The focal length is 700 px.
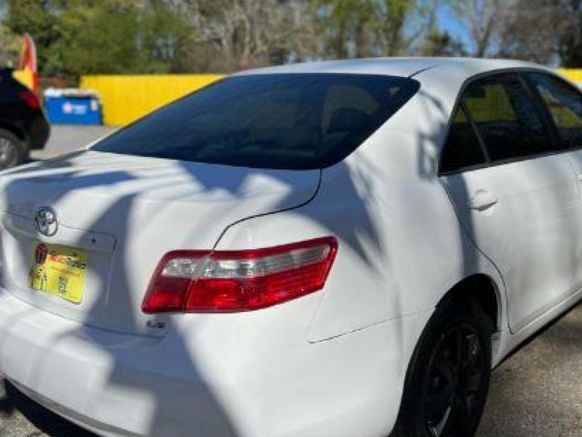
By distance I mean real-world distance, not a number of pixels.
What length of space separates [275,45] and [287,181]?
4320 cm

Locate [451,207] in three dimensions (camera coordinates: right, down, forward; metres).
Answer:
(0.58, -0.04, 2.51)

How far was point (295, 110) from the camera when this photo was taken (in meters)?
2.95

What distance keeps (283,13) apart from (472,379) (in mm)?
43908

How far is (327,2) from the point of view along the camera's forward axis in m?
46.6

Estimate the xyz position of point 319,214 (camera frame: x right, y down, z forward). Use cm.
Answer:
(9, -1, 212)

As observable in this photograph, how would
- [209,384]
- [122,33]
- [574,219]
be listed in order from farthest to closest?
1. [122,33]
2. [574,219]
3. [209,384]

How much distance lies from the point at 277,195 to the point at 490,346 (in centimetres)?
118

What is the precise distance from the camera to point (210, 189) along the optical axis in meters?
2.21

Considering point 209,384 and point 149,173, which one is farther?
point 149,173

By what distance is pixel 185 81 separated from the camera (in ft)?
80.8

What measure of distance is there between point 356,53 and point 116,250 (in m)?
47.7

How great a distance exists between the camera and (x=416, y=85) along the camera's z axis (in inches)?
111

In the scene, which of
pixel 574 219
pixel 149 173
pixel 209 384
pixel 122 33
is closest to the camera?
pixel 209 384

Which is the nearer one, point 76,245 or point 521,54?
point 76,245

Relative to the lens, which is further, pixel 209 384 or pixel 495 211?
pixel 495 211

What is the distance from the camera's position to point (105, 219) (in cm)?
220

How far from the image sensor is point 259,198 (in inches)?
83.6

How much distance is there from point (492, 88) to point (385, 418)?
168 cm

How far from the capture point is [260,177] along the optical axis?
230 centimetres

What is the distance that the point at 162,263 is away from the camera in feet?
6.76

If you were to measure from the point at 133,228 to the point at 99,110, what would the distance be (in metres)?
24.7

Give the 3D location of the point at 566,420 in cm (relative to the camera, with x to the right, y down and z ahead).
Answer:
(119, 87, 298)
